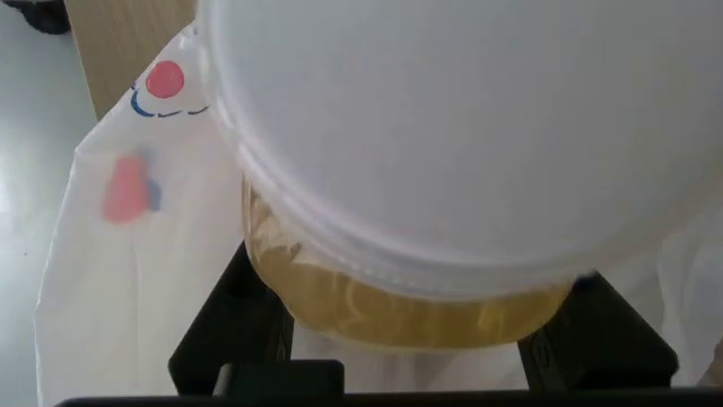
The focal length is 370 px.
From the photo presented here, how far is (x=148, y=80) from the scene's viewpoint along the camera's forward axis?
167mm
